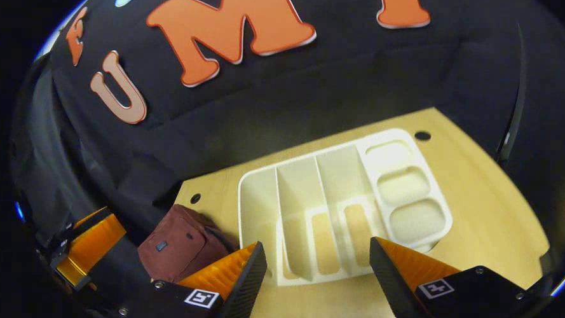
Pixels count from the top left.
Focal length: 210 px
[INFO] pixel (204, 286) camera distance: 8.3 cm
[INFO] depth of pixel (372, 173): 30.9 cm
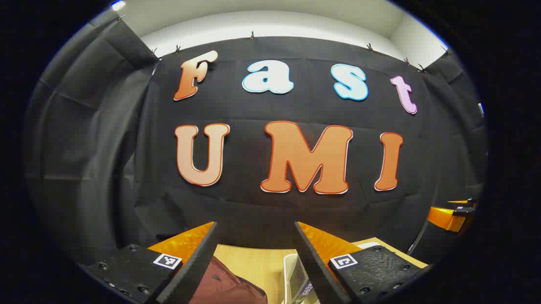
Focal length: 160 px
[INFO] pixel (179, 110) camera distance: 71.2 cm
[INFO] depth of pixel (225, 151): 65.7 cm
